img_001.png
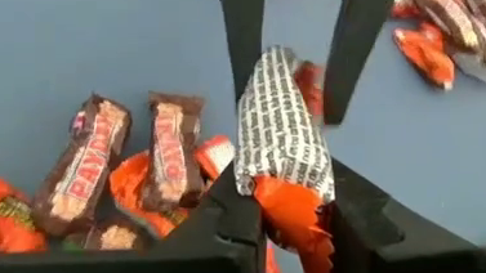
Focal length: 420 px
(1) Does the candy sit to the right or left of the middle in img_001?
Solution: left
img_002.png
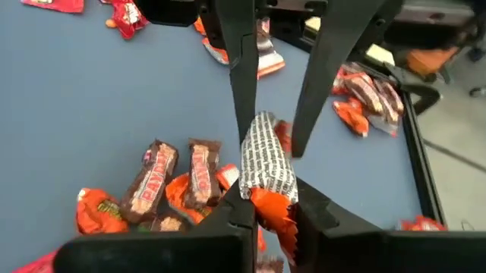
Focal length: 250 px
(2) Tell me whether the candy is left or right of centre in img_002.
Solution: left
